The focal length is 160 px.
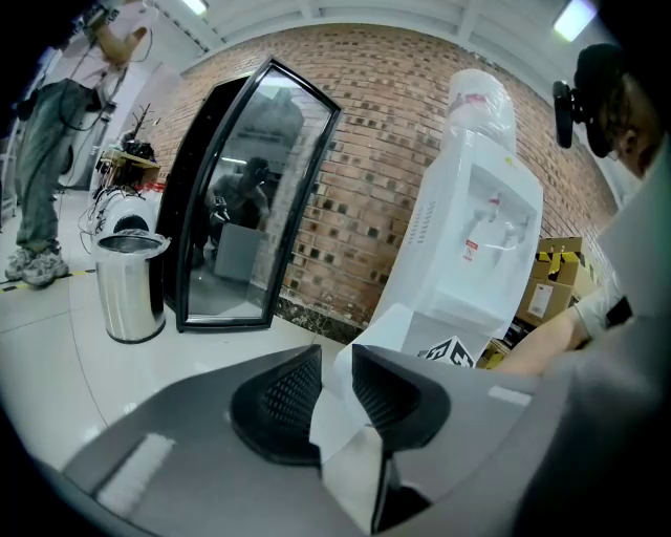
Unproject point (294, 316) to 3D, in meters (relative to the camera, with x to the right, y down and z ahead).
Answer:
(-0.207, 0.252, 0.779)

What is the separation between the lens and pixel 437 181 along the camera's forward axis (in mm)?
353

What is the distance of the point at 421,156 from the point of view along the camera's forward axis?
60.7 cm

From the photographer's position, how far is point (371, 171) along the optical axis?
659 mm

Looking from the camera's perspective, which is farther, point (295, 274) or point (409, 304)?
point (295, 274)

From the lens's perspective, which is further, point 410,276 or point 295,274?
point 295,274

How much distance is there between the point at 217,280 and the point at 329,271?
47.8 cm

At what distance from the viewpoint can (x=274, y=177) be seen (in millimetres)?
524

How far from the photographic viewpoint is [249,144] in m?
0.40

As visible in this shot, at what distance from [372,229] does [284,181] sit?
0.42m

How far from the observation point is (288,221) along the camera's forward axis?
0.58m

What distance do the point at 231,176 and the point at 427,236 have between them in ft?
1.95

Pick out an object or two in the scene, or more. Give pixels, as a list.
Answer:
- steel bin (131, 283)

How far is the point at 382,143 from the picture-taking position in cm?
63.2

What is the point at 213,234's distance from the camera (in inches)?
17.53

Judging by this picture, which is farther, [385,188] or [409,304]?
[385,188]

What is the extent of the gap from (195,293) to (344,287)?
61.0 cm

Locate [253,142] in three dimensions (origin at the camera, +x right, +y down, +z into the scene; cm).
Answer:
(-26.7, -41.3, 40.7)
